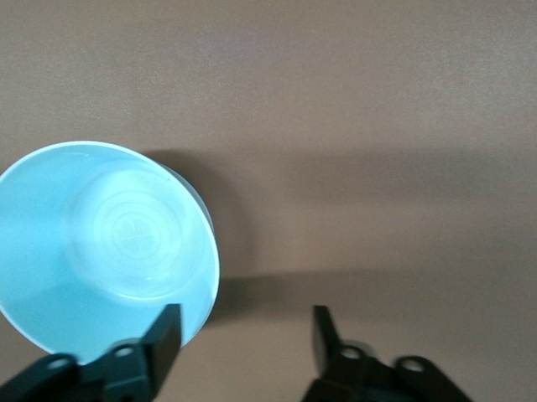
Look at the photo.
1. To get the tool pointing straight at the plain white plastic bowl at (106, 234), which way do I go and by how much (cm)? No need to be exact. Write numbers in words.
nine centimetres left / four centimetres up
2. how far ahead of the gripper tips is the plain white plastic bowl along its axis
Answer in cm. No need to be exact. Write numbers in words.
four centimetres
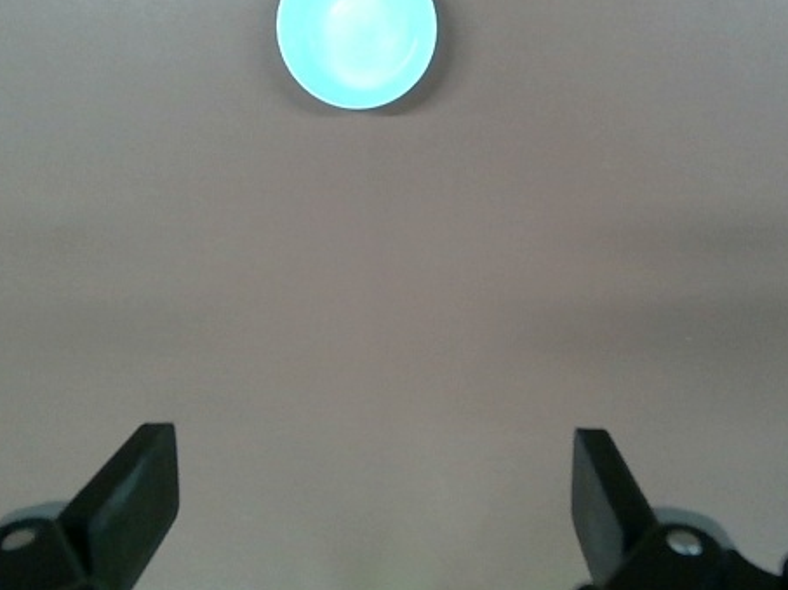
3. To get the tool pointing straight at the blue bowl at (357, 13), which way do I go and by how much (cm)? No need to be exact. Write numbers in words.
four centimetres left / sixteen centimetres up
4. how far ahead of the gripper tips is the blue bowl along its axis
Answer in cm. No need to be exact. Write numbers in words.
thirty-nine centimetres
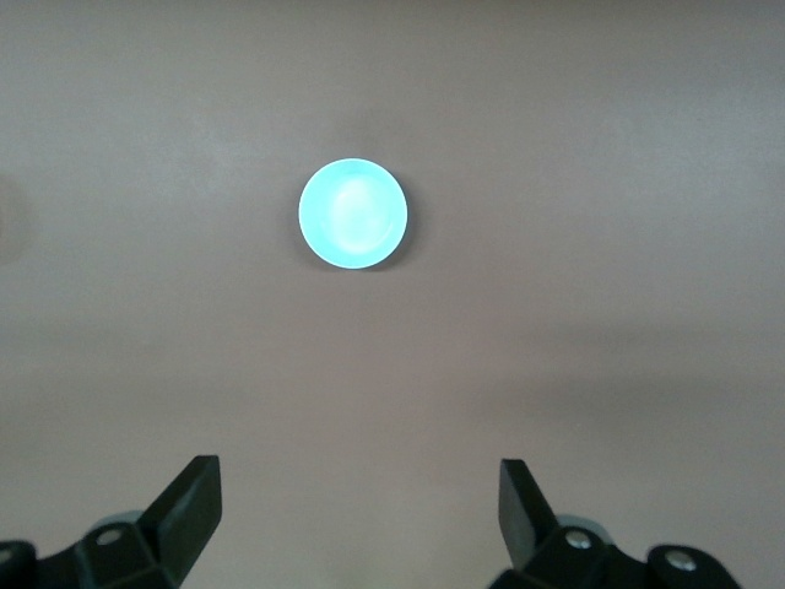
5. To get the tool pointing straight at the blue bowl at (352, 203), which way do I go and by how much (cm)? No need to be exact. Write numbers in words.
four centimetres left / twelve centimetres up
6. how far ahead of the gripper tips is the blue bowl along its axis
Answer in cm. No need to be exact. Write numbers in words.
forty-one centimetres
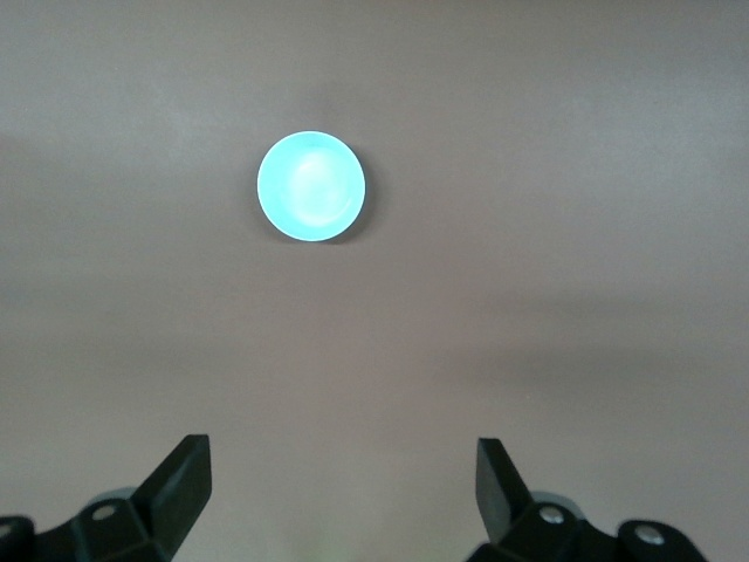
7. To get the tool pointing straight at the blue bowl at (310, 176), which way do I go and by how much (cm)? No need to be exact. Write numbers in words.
six centimetres left / fourteen centimetres up
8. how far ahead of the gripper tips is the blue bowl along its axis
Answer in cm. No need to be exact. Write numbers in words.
thirty-nine centimetres
